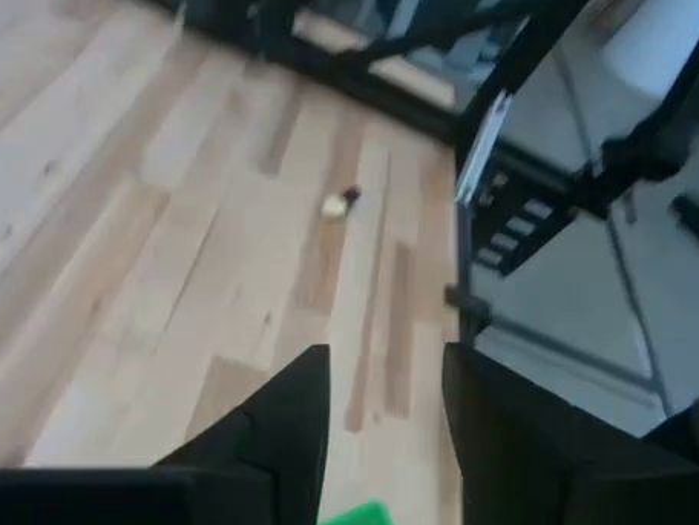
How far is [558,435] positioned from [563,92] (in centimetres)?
400.4

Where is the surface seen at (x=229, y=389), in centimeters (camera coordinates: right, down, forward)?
(-9.5, 10.0, 38.9)

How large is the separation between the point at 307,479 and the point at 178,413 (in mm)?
320

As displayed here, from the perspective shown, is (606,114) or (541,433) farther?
(606,114)

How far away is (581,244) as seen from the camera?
2563 millimetres

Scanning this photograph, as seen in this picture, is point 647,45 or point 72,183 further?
point 647,45

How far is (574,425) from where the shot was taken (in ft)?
0.223

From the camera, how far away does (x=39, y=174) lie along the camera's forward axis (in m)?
0.429

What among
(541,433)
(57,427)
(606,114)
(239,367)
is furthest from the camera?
(606,114)

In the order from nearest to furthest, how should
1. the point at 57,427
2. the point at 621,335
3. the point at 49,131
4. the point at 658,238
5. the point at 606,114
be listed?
the point at 57,427
the point at 49,131
the point at 621,335
the point at 658,238
the point at 606,114

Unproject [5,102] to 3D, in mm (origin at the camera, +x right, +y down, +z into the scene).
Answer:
(-321, -150, 459)

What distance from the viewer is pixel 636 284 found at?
255.9 centimetres

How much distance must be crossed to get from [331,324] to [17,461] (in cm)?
25.9

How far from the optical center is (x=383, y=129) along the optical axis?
704 millimetres

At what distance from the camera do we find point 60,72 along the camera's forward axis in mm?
508

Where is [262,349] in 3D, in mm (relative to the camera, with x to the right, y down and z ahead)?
(-74, 74, 422)

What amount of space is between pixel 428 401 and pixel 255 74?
46.6 cm

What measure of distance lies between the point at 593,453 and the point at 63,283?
40.9 cm

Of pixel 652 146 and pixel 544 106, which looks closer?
pixel 652 146

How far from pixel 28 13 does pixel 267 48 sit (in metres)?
0.275

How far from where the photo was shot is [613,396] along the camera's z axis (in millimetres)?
1968

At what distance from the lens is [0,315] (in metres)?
0.350

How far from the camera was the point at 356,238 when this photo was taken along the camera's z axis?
550 millimetres
